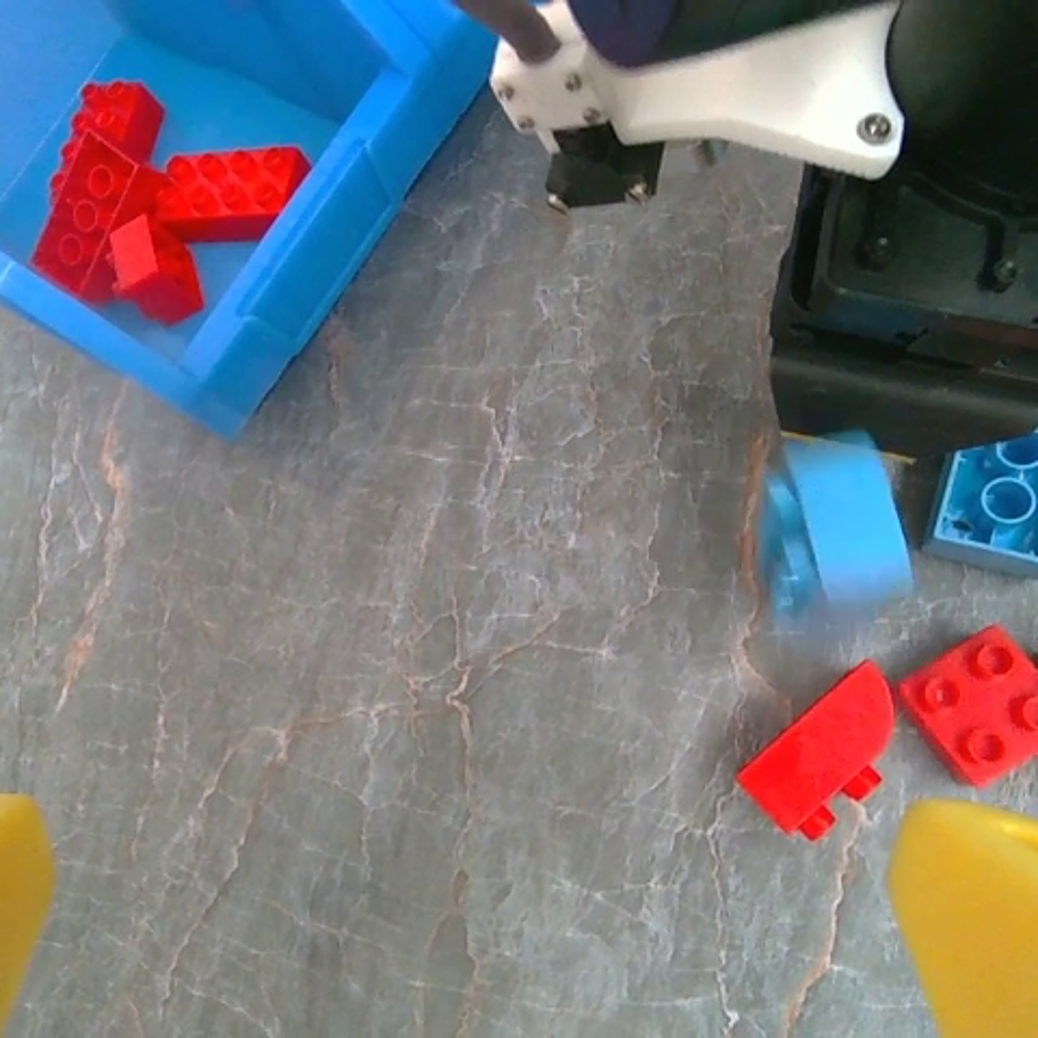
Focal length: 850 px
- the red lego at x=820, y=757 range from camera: 0.223 m
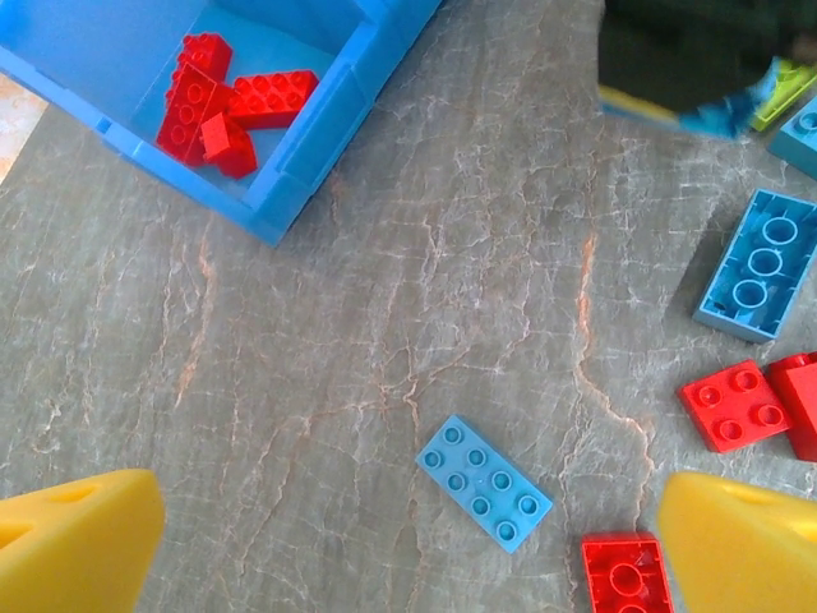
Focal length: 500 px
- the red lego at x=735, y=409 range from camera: 0.217 m
